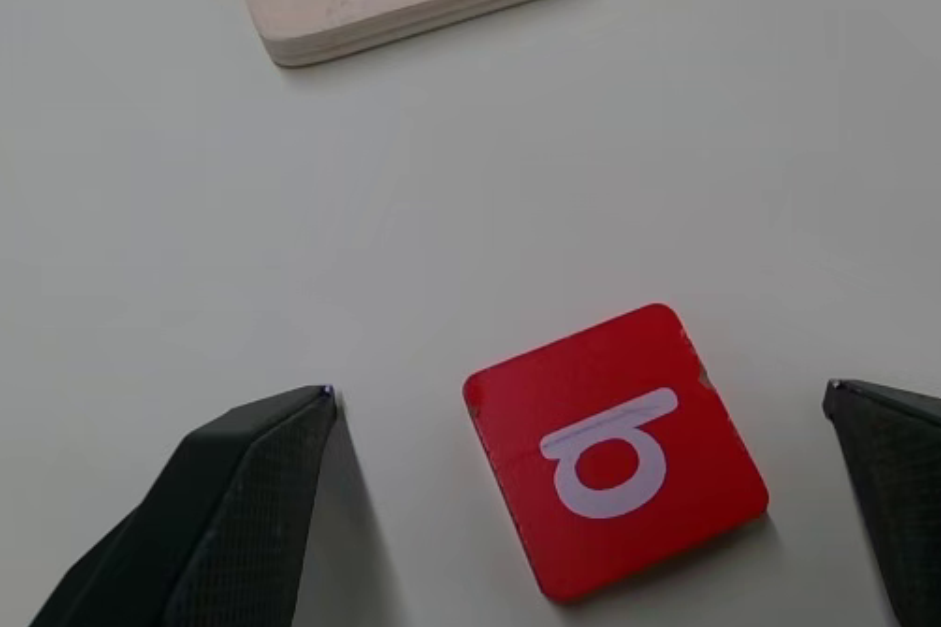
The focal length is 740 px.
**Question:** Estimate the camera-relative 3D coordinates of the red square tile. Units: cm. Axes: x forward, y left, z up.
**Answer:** (9.3, -1.4, -1.6)

